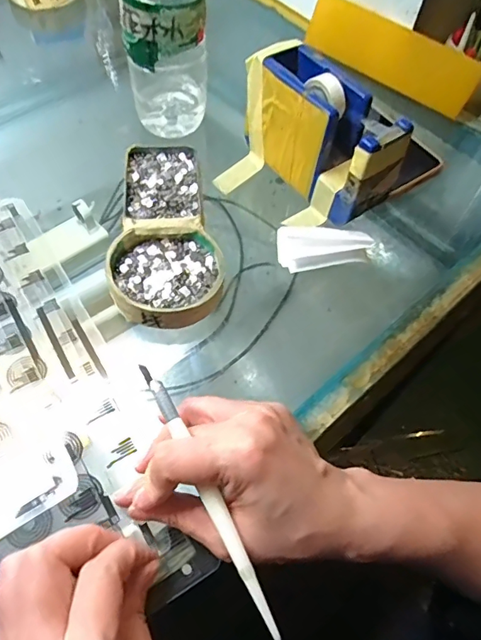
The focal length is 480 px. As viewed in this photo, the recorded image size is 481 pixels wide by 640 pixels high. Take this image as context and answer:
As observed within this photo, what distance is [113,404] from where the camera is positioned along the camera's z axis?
299 mm

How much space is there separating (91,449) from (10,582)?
8.9 centimetres

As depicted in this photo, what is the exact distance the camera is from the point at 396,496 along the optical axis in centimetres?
26.3

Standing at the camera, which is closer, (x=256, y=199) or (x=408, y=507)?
(x=408, y=507)

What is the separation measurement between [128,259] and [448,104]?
0.356 m

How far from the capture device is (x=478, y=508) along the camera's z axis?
0.277 metres

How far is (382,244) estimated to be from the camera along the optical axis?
0.623 m

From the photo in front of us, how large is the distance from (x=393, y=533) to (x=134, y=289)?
0.731ft

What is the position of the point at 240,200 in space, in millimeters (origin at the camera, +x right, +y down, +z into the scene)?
(0, -160, 649)

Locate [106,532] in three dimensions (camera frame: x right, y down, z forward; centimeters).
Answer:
(-6.6, 10.5, 22.8)

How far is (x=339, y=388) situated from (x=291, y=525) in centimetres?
11.6

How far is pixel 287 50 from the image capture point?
0.386m

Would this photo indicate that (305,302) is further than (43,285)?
Yes

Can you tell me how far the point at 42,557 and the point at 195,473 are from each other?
0.075 m

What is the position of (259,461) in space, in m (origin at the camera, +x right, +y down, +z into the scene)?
(0.009, 0.067, 0.223)

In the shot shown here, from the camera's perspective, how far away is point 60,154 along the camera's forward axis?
0.725 metres

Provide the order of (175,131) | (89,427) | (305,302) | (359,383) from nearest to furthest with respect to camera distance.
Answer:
(89,427), (359,383), (175,131), (305,302)

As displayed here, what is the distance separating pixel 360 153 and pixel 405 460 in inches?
36.76

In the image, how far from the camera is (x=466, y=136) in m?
0.503

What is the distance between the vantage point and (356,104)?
14.27 inches

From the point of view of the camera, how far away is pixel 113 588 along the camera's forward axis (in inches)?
7.93

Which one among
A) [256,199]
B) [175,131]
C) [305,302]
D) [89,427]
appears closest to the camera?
[89,427]

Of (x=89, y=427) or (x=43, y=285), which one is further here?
(x=43, y=285)
